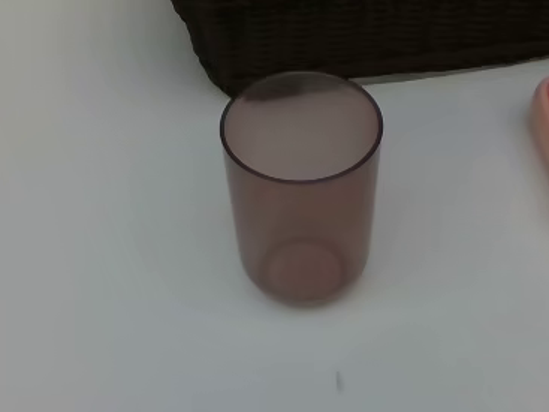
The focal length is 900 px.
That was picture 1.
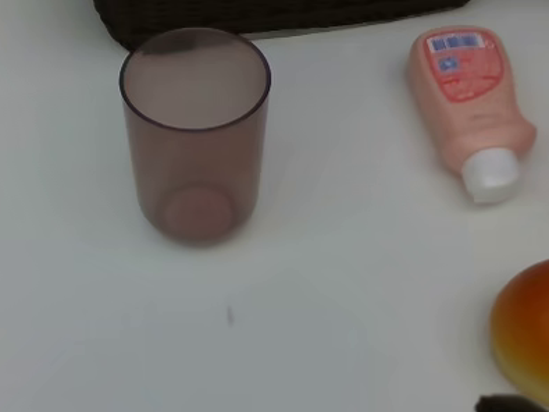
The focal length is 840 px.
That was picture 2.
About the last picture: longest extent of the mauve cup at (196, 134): 10.6 centimeters
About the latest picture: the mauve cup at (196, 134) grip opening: 6.2 centimeters
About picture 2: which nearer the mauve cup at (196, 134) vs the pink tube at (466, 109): The mauve cup
